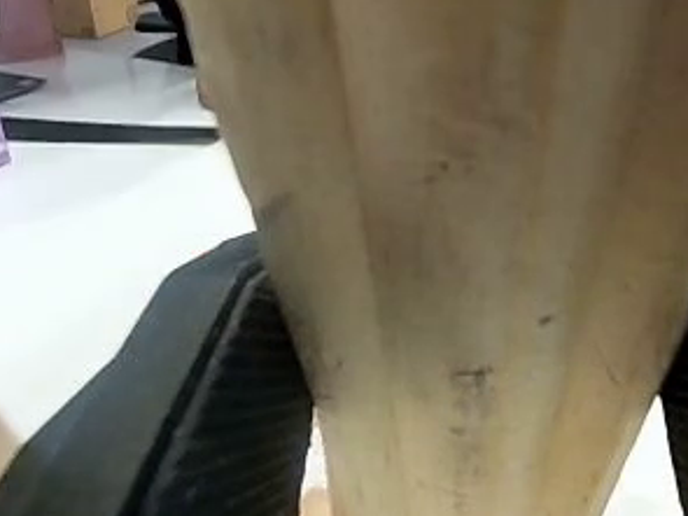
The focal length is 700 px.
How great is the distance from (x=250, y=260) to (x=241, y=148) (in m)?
0.020

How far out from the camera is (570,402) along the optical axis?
0.078 meters

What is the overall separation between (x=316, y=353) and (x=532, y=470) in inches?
1.31

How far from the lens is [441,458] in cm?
9.0

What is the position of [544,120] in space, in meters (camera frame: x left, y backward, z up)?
(-0.015, -0.049, 0.010)

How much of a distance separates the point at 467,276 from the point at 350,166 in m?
0.015

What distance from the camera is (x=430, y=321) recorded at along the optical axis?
0.068 m

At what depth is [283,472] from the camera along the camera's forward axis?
0.272 feet

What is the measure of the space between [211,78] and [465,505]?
0.070 meters

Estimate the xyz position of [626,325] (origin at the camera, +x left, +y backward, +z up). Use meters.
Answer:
(-0.027, -0.066, -0.007)

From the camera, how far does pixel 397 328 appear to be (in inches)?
2.79

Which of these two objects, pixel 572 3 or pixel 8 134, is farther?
pixel 8 134

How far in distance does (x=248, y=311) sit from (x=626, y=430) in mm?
48

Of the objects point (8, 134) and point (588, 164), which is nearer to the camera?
point (588, 164)

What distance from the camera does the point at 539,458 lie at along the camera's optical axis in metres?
0.088

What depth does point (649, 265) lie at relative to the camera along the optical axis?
59 millimetres

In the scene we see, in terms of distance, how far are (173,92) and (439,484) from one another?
34.36 inches

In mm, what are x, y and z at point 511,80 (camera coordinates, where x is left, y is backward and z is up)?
(-12, -47, 12)

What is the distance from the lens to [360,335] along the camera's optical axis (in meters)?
0.074

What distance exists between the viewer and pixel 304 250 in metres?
0.066

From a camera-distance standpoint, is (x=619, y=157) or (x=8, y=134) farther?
(x=8, y=134)
